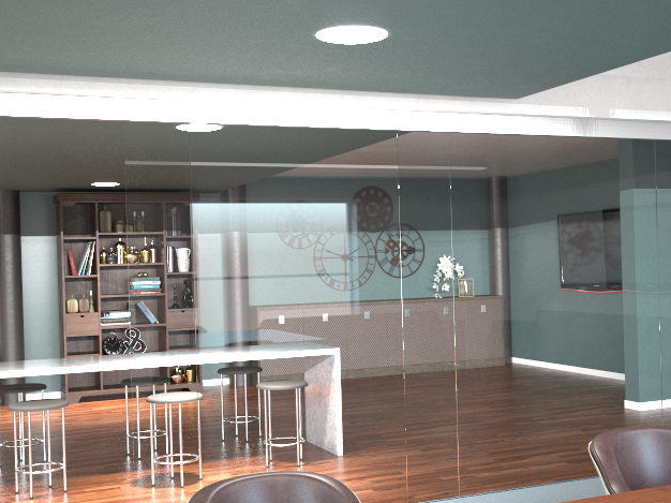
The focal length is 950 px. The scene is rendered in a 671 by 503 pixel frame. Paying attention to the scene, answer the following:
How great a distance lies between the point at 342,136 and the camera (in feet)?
14.5

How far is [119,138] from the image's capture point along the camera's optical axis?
579 centimetres

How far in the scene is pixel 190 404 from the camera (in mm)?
4159

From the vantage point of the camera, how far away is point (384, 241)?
4494 mm

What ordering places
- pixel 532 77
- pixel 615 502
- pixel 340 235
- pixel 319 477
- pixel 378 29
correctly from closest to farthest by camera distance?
pixel 615 502, pixel 319 477, pixel 378 29, pixel 532 77, pixel 340 235

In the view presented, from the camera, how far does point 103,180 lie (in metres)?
8.50

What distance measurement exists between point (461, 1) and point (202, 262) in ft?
5.96

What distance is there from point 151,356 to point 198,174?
0.81 meters

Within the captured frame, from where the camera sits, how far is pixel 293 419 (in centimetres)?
431

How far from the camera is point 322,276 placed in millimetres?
4377

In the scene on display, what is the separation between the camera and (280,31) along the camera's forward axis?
3.21 meters

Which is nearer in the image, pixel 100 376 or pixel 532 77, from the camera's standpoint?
pixel 532 77

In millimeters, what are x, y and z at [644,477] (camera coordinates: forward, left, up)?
(2591, -862, -631)

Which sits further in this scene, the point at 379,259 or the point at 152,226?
the point at 379,259

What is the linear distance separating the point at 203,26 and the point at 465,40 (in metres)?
0.92

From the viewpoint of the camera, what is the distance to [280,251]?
431 centimetres

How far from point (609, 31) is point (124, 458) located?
14.6 ft

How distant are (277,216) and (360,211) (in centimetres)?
41

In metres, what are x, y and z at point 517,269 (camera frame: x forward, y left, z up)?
(4.76, -0.92, -0.09)

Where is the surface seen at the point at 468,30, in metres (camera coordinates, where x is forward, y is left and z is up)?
(3.22, -0.46, 0.75)

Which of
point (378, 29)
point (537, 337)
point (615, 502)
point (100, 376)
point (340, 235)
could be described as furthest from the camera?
point (100, 376)

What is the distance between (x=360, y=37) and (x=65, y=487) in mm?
3458

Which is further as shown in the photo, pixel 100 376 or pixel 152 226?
pixel 100 376
